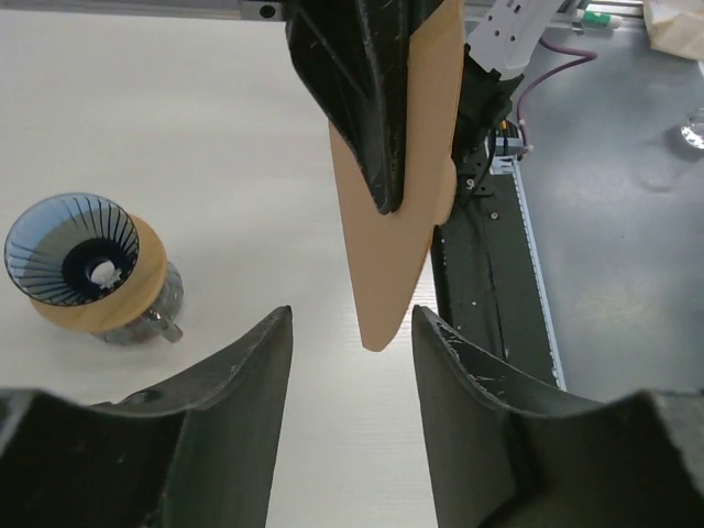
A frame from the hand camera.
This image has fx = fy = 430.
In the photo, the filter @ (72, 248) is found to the left of the gripper.
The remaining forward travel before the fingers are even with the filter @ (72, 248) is 182 mm.
